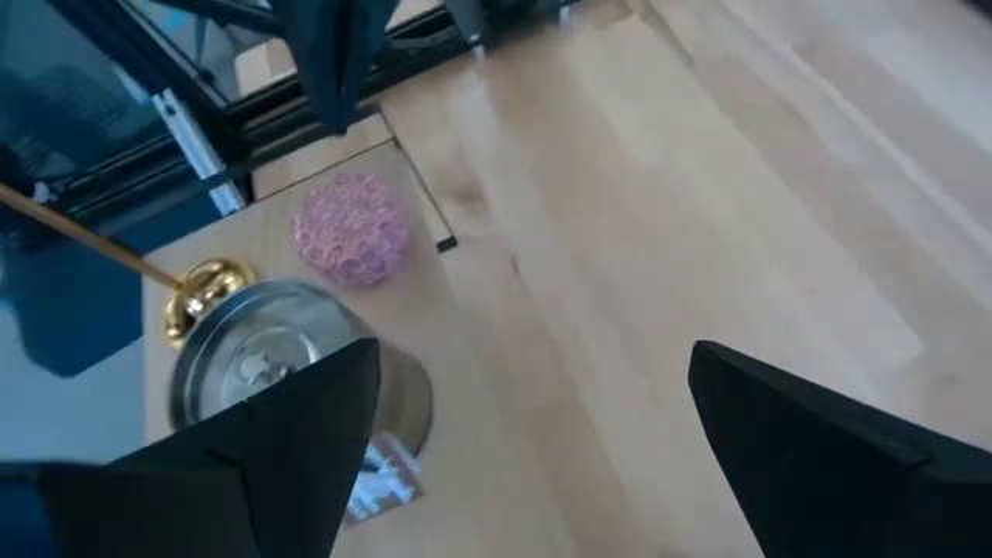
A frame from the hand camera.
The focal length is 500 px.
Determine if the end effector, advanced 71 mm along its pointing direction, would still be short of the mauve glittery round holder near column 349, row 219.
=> yep
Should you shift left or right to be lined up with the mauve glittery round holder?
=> left
